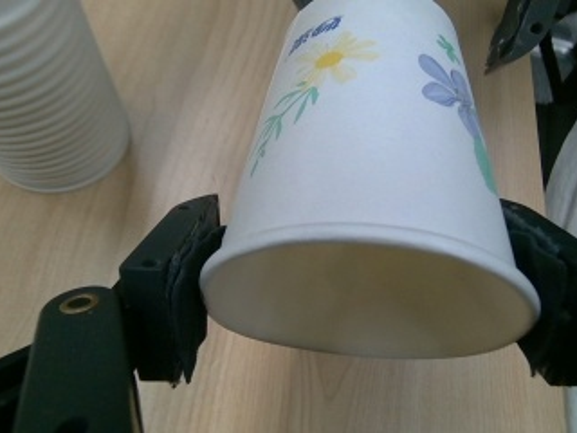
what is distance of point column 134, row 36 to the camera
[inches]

10.1 in.

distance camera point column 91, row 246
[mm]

203 mm.

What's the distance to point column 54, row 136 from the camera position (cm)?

17.5 cm.

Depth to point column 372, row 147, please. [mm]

60 mm.

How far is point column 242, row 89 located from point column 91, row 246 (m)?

0.129 m.

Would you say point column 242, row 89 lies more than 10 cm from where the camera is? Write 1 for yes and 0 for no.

1

